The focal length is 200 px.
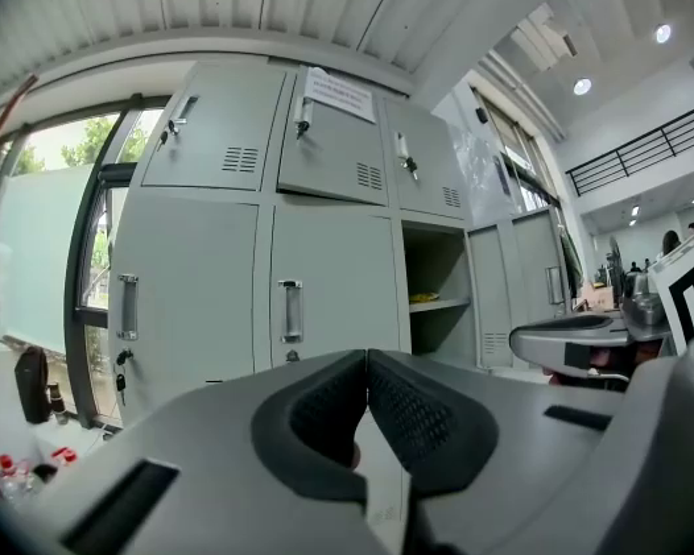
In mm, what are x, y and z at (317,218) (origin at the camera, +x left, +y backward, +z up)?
(61, -392, 120)

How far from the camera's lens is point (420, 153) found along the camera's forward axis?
520mm

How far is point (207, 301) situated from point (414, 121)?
77.4 centimetres

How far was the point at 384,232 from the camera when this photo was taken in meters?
0.442

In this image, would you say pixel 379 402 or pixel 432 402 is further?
pixel 379 402

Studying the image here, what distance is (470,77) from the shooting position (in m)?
2.370

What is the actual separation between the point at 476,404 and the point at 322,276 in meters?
0.344

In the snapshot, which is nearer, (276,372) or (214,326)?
(276,372)

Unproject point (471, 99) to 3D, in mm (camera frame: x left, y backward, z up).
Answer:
(-1617, -1701, 2306)

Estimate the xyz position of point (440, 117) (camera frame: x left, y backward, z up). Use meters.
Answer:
(-0.364, -0.591, 0.629)

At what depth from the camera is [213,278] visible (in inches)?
12.50

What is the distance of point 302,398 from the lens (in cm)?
6.8

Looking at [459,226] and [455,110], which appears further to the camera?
[455,110]

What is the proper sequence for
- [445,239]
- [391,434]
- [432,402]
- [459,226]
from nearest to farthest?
[432,402] → [391,434] → [459,226] → [445,239]

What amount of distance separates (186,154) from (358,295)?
1.549ft

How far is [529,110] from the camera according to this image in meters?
2.835

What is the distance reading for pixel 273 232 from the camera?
1.184ft

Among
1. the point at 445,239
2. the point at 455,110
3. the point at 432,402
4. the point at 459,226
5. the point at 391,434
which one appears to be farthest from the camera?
the point at 455,110

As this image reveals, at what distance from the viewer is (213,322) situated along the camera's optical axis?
31.2 centimetres

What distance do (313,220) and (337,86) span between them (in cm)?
43.9

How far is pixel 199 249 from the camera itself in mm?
311

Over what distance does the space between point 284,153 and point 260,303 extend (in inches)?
11.64

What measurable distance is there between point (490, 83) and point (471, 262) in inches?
201.34
